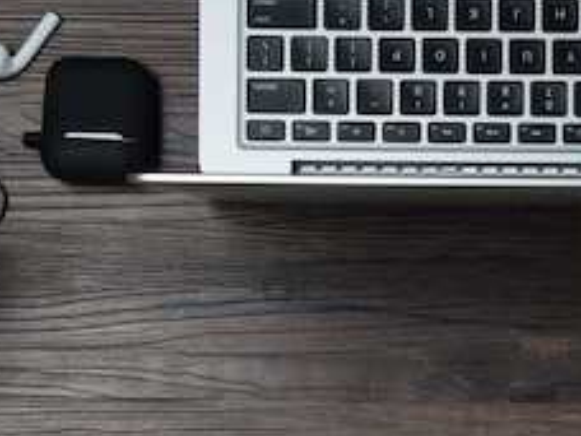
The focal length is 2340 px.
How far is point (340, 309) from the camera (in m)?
1.053
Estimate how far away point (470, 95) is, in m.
1.012
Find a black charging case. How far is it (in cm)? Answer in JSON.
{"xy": [98, 121], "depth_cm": 102.5}
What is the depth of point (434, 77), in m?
1.012
